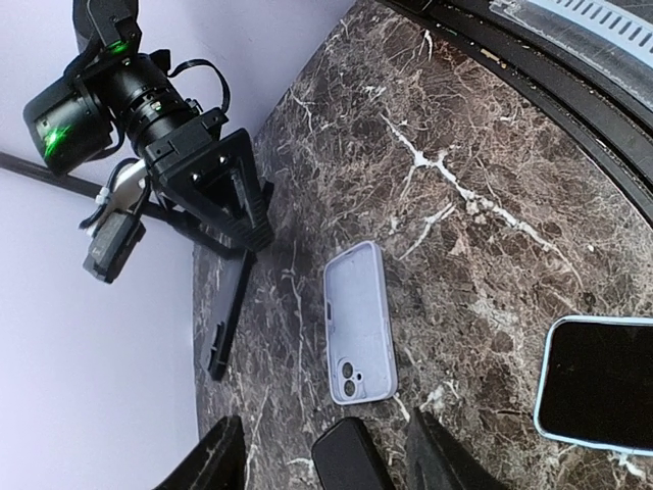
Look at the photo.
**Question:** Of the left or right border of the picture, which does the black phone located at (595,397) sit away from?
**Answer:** left

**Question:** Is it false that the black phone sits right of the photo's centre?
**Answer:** no

